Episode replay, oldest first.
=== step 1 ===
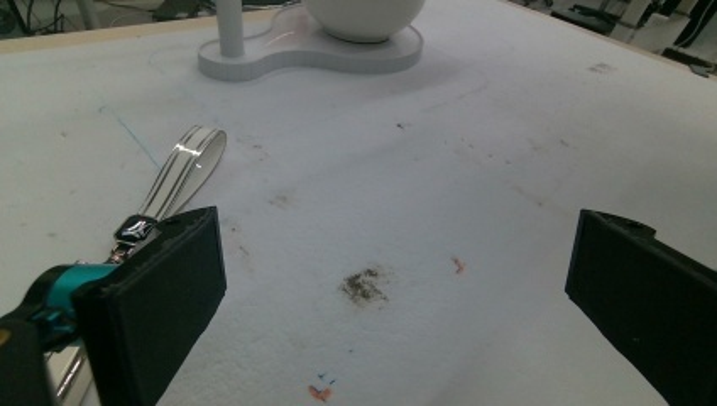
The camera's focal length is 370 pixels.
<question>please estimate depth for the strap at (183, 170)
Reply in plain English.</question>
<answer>20.1 cm.</answer>
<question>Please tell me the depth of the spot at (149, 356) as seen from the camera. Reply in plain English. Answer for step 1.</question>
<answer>Somewhere near 6.3 cm.</answer>
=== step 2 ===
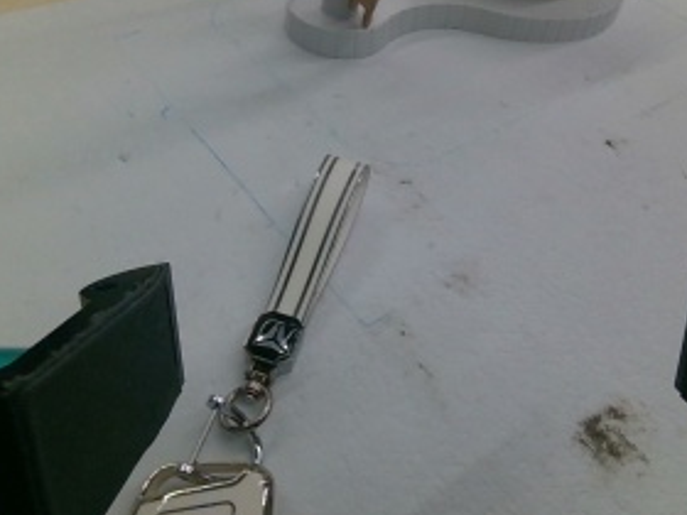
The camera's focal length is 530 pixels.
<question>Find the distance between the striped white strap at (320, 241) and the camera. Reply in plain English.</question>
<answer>Looks like 19.2 cm.</answer>
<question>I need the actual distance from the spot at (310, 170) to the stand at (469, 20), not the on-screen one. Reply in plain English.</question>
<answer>15.8 cm or so.</answer>
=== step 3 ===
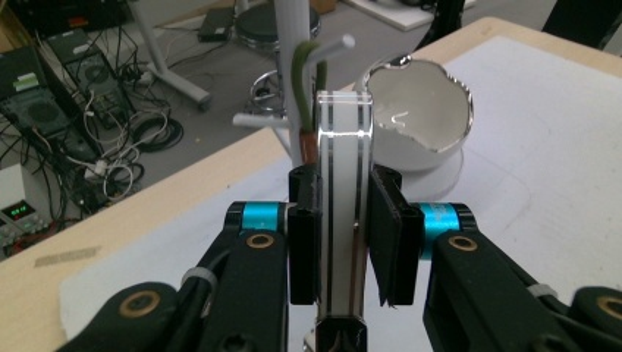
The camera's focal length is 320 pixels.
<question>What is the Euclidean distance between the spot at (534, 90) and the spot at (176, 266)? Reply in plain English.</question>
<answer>Estimated: 56.1 cm.</answer>
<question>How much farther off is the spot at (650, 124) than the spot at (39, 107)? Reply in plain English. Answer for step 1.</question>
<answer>The gap is 12.3 cm.</answer>
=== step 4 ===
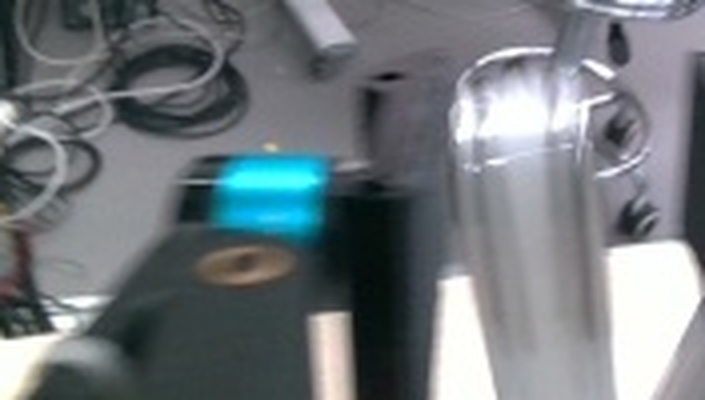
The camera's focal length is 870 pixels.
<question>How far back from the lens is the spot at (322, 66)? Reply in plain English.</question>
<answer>Roughly 153.8 cm.</answer>
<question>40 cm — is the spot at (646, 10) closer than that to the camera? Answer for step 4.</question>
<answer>Nope</answer>
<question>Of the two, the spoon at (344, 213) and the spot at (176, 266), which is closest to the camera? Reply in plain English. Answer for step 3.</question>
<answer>The spoon at (344, 213) is closer.</answer>
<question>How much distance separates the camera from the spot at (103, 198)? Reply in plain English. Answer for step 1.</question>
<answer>About 20.0 cm from the camera.</answer>
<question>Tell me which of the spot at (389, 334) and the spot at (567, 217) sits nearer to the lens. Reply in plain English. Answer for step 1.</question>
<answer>The spot at (389, 334), I think.</answer>
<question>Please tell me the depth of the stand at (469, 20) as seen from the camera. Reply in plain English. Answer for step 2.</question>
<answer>It's 31.3 cm away.</answer>
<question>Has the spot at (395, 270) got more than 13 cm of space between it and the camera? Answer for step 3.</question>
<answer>Nope</answer>
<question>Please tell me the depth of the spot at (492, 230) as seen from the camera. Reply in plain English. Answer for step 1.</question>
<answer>It's 22.4 cm away.</answer>
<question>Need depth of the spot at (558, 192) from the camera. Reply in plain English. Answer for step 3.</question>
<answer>Somewhere near 36.1 cm.</answer>
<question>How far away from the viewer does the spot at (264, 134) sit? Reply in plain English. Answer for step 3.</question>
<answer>About 47.4 cm.</answer>
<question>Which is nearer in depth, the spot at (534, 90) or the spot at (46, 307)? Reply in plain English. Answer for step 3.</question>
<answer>That's the spot at (46, 307).</answer>
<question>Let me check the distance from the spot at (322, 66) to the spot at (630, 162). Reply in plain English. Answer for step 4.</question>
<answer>roughly 55.9 cm</answer>
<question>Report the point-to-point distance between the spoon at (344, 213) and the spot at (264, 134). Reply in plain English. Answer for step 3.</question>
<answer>Approximately 39.9 cm.</answer>
